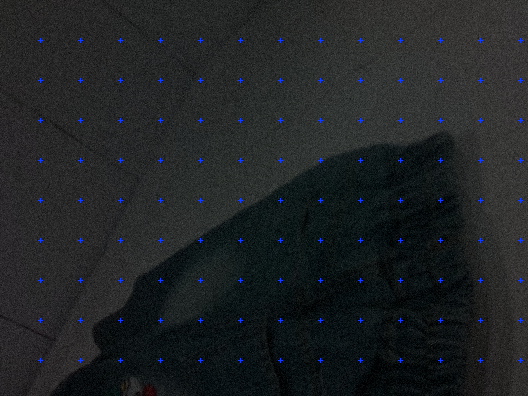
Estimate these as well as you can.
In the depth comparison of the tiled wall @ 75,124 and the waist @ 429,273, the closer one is the waist.
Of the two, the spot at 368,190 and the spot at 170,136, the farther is the spot at 170,136.
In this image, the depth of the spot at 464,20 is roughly 42.7 centimeters.
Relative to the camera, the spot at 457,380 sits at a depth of 23.9 centimeters.
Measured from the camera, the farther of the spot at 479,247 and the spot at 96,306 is the spot at 96,306.
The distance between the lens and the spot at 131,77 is 121.6 centimeters.
